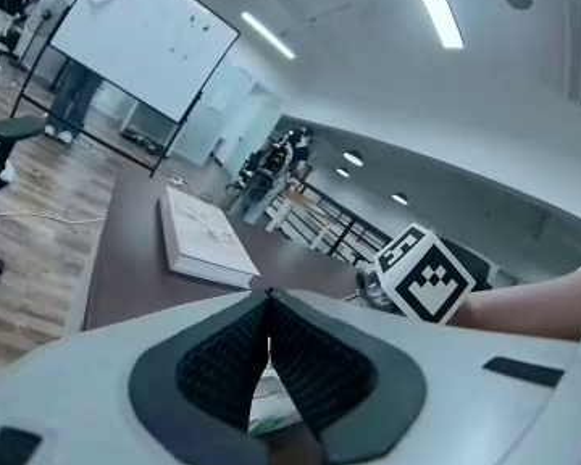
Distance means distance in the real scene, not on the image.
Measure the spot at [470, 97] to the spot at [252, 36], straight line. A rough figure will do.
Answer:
I'd say 418 centimetres.
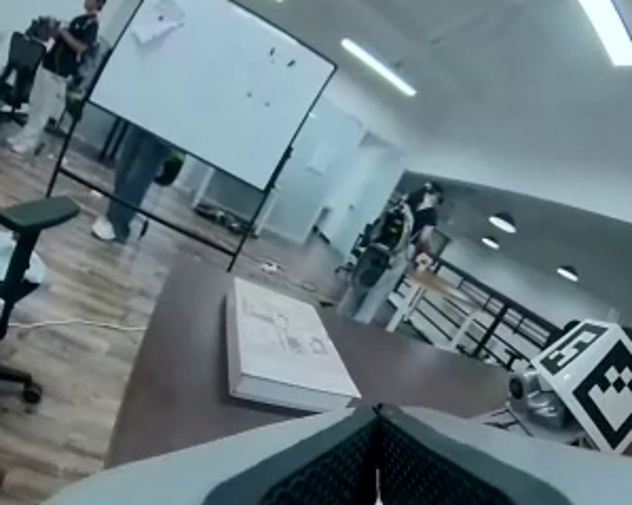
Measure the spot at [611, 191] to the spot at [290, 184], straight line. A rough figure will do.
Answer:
I'd say 430 centimetres.
